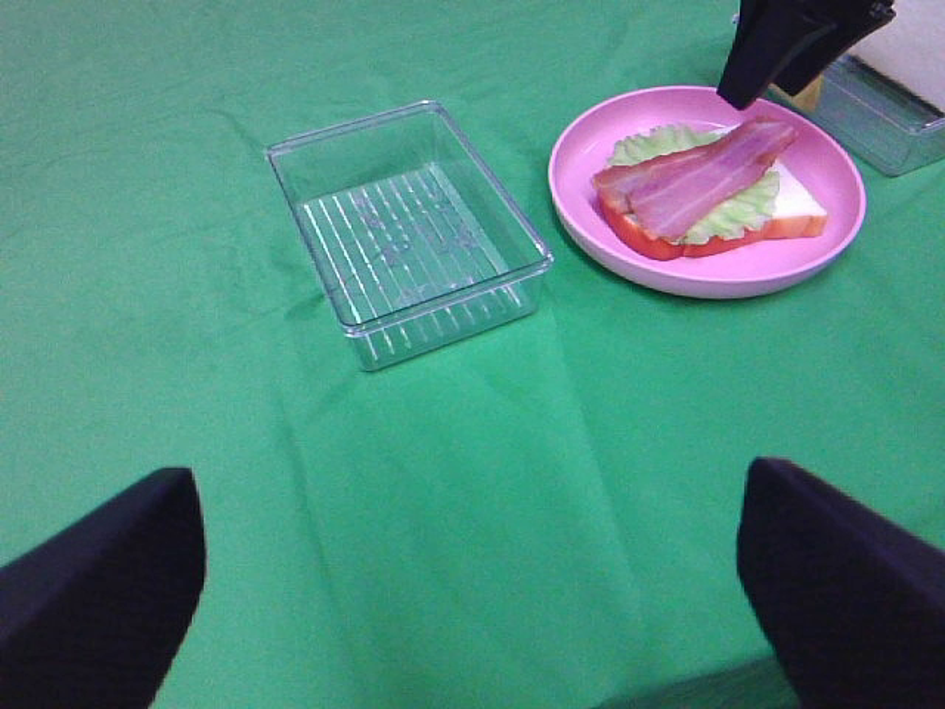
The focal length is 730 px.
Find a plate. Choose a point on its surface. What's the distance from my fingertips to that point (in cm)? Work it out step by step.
Where the fingertips would meet: at (469, 513), depth ≈ 12.1 cm
Plate: at (765, 266), depth ≈ 47.9 cm
Forward = object depth − fingertip depth = 47.9 − 12.1 = 35.8 cm
Right of the fingertips ≈ 19.3 cm
Down from the fingertips ≈ -6.8 cm
Total distance = √(forward² + right² + down²) = √(35.8² + 19.3² + (-6.8)²) = 41.2 cm
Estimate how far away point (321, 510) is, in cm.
38.6
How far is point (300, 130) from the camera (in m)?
0.605
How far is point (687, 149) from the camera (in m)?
0.527
